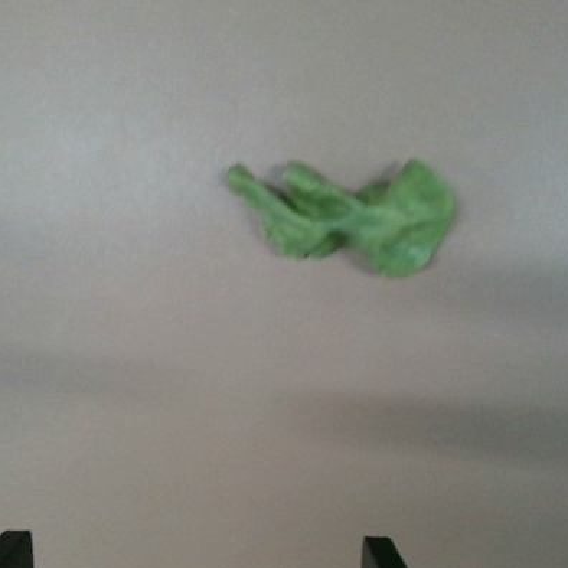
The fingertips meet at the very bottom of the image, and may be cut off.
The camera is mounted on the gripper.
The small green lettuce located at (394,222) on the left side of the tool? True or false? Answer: False
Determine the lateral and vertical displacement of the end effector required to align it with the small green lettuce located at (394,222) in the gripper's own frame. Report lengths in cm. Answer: Right by 10.2 centimetres and up by 12.2 centimetres
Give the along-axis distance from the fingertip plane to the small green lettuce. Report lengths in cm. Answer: Around 16.5 centimetres
